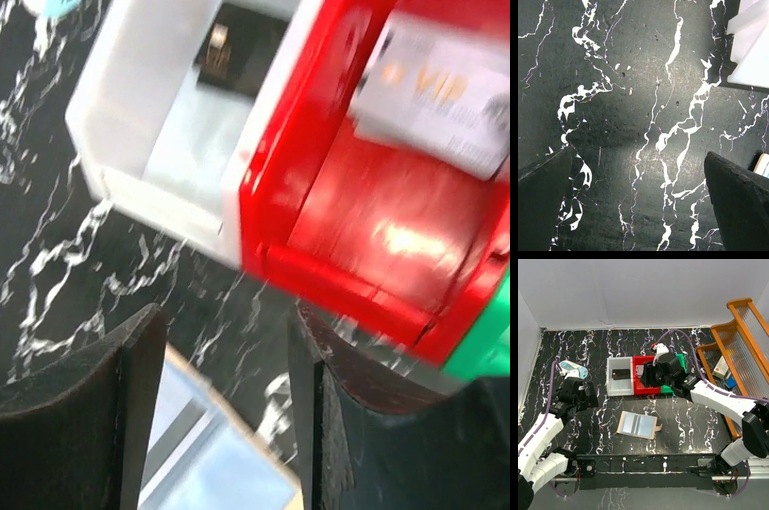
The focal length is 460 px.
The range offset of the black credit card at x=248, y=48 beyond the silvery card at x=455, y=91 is 6 cm.
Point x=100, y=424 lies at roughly 8 cm from the camera.
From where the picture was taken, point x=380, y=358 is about 27 cm away.
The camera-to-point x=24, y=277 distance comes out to 37 cm.
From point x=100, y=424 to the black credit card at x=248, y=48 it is 29 cm.
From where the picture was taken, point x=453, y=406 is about 4 cm away.
